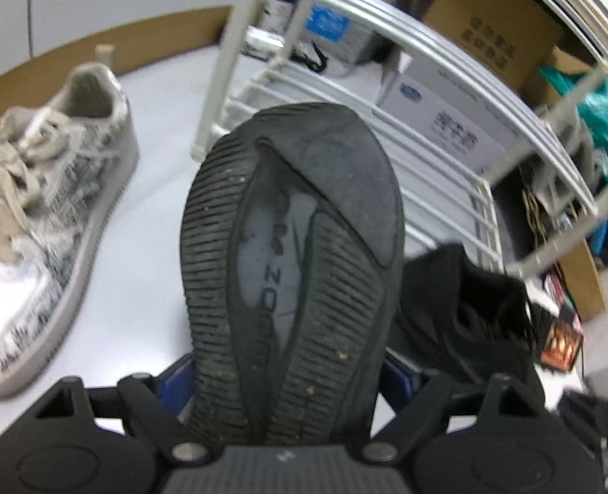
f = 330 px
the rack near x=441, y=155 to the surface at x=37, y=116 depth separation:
13.9 inches.
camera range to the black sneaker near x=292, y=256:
4.1 inches.
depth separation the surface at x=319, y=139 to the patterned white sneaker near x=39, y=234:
2.5 inches.
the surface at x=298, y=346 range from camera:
3.9 inches.
